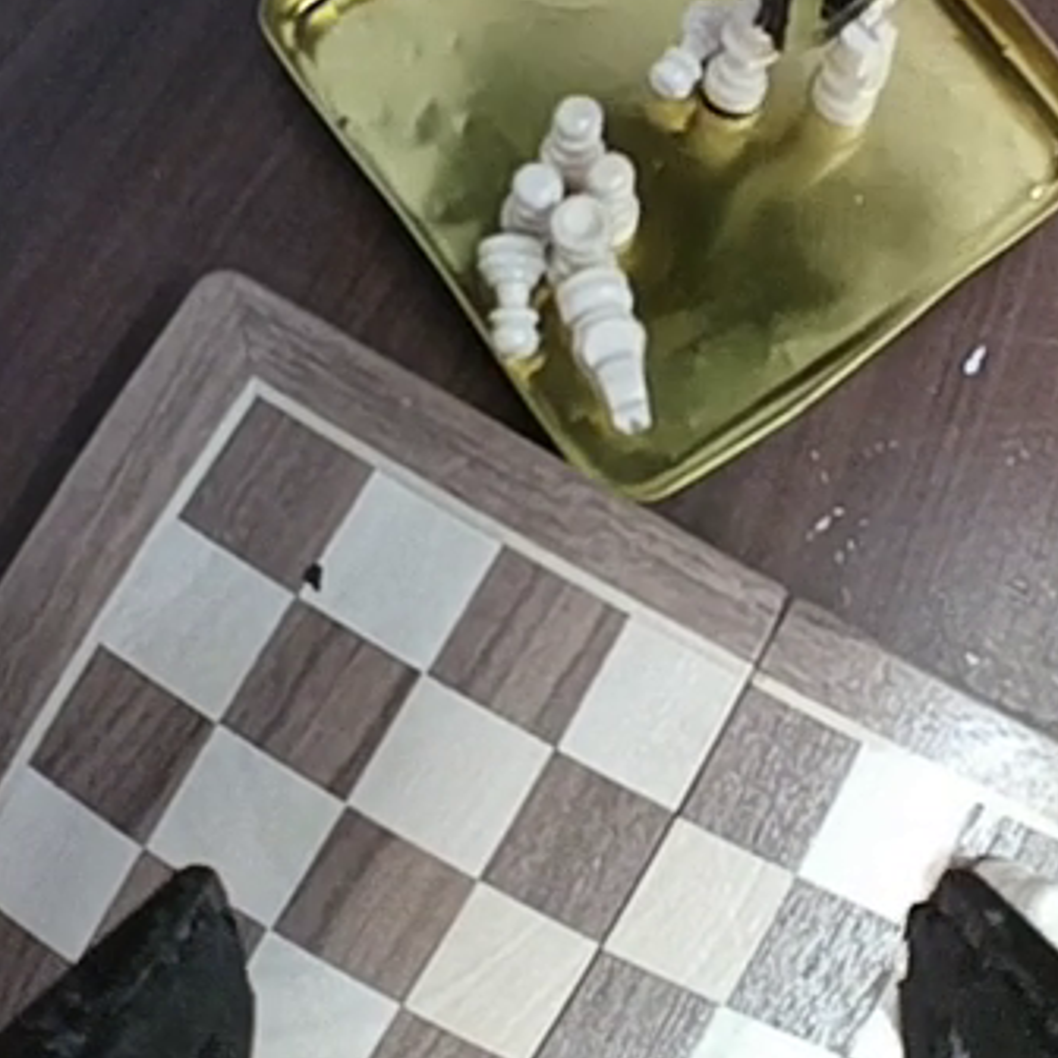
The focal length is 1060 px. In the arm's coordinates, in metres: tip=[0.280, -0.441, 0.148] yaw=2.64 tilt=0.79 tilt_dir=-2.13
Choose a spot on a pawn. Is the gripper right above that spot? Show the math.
Pawn: pixel (571, 146)
Where the gripper would land: (546, 852)
Offset right in the image: about 0.004 m
Offset up in the image: about 0.154 m
Image right, in the arm's axes = (cos(yaw), sin(yaw)) = (cos(2.64), sin(2.64)) = (-0.877, 0.481)
Image up, in the arm's axes = (-sin(yaw), cos(yaw)) = (-0.481, -0.877)
Move = offset right * image right + offset up * image up = 0.004 * (-0.877, 0.481) + 0.154 * (-0.481, -0.877) = (-0.078, -0.133) m
Goal = tip + move = (0.280, -0.441) + (-0.078, -0.133) = (0.202, -0.574) m
Length of the move = sqrt((-0.078)^2 + (-0.133)^2) = 0.154 m
Lined up (within 0.02 m)? 0.154 >= 0.02, so no
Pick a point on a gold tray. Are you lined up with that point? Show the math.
Gold tray: pixel (801, 240)
Where the gripper would land: (546, 852)
Offset right in the image: about 0.065 m
Offset up in the image: about 0.146 m
Image right, in the arm's axes = (cos(yaw), sin(yaw)) = (cos(2.64), sin(2.64)) = (-0.877, 0.481)
Image up, in the arm's axes = (-sin(yaw), cos(yaw)) = (-0.481, -0.877)
Move = offset right * image right + offset up * image up = 0.065 * (-0.877, 0.481) + 0.146 * (-0.481, -0.877) = (-0.127, -0.097) m
Goal = tip + move = (0.280, -0.441) + (-0.127, -0.097) = (0.153, -0.538) m
Length of the move = sqrt((-0.127)^2 + (-0.097)^2) = 0.160 m
Lined up (within 0.02 m)? 0.160 >= 0.02, so no
